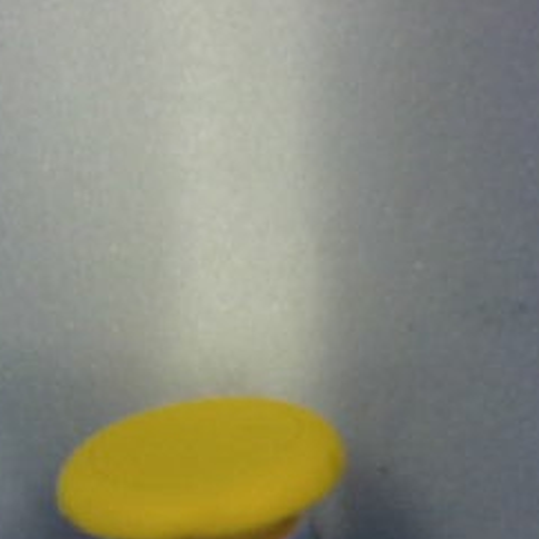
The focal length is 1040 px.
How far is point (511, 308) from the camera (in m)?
0.156
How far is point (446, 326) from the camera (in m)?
0.157
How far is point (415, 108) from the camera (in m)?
0.150
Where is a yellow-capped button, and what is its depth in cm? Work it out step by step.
Position in the image: (217, 468)
Opposite edges: (58, 499), (341, 449)
Apparent size = √((341 - 58)² + (499 - 449)²) = 287 px
Actual size ≈ 4.0 cm
Distance = focal length × actual size / apparent size = 1040 × 4.0 / 287 = 14.5 cm
